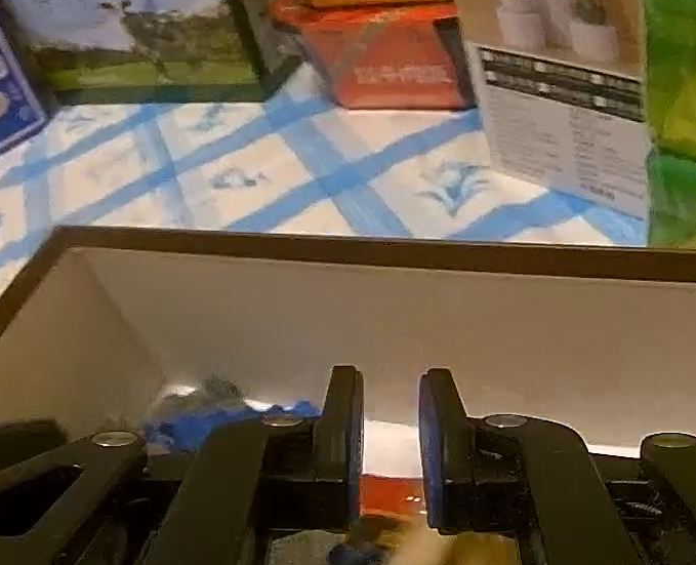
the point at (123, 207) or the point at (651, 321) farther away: The point at (123, 207).
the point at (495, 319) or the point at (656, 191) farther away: The point at (656, 191).
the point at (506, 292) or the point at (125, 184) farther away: The point at (125, 184).
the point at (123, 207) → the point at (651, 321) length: 423 mm.
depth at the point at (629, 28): 317 mm.
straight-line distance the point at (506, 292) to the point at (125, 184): 411 mm.
